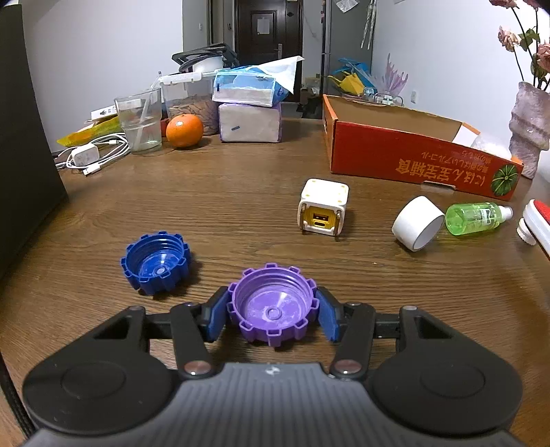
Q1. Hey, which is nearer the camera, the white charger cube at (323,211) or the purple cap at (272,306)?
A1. purple cap

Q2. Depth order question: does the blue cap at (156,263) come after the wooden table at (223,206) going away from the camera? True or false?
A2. false

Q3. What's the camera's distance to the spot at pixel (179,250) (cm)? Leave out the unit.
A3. 19.0

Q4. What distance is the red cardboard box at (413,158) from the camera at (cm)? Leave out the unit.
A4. 28.7

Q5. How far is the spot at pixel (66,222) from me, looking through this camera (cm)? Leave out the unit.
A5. 24.2

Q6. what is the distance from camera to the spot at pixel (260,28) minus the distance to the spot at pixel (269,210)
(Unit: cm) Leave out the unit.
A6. 320.4

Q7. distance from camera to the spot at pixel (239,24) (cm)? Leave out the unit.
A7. 340.8

